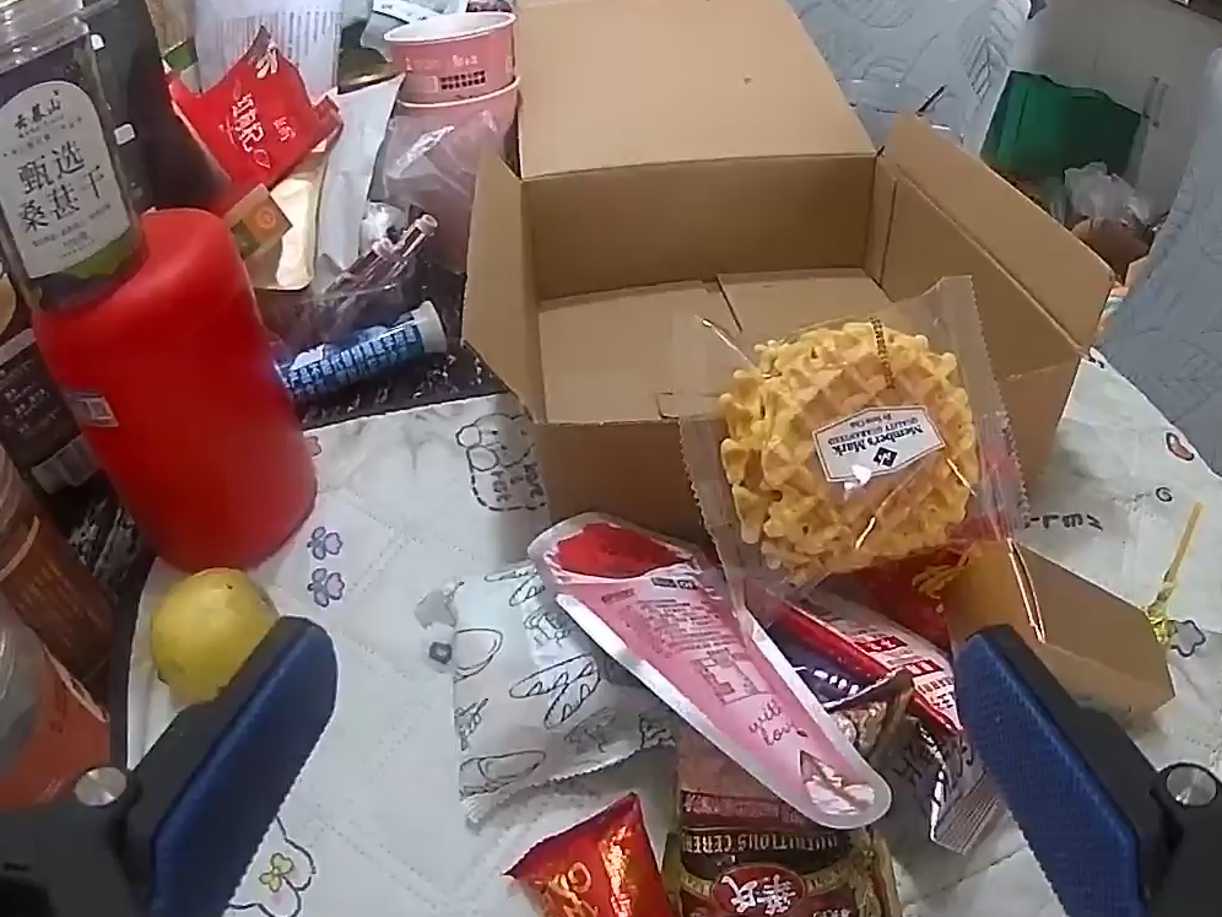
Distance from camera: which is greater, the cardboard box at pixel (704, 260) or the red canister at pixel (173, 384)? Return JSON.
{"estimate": "cardboard box"}
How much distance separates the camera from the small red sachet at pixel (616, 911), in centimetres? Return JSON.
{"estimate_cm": 18.2}
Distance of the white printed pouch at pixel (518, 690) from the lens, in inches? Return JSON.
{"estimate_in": 9.1}
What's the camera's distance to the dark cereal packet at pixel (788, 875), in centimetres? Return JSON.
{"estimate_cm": 18.7}
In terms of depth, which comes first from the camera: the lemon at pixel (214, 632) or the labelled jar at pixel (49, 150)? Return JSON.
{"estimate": "labelled jar"}
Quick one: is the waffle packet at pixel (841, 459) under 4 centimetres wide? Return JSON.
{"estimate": false}
